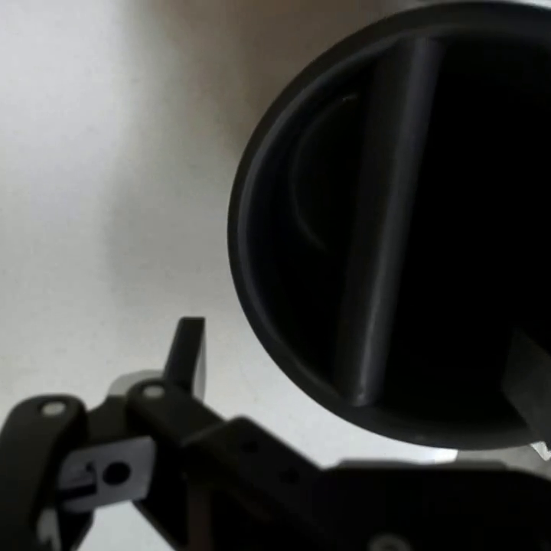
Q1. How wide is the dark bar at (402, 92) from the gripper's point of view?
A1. About 0.8 inches

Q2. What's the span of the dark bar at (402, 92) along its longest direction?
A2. About 5.9 inches

